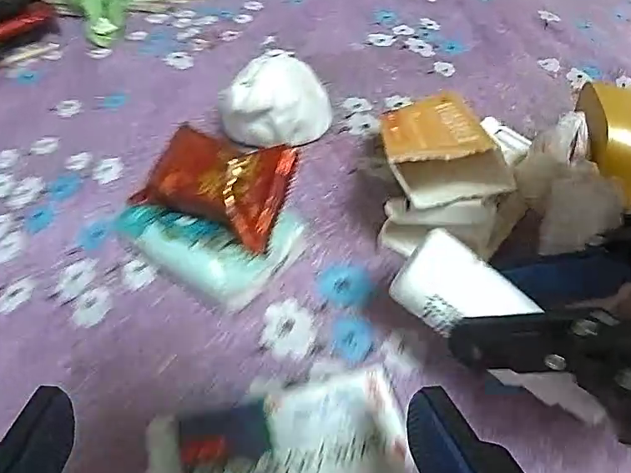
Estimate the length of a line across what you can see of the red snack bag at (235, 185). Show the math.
Real size ≈ 6.2 cm
Endpoints: (161, 155), (283, 205)
Apparent size = √((283 − 161)² + (205 − 155)²) = 132 px
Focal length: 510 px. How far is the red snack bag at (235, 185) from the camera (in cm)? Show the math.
Distance = focal length × real size / apparent size = 510 × 6.2 / 132 = 24.0 cm
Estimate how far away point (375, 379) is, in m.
0.153
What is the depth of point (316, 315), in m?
0.216
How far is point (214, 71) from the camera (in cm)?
37.8
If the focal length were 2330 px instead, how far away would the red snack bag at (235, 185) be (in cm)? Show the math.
Distance = focal length × real size / apparent size = 2330 × 6.2 / 132 = 109.4 cm
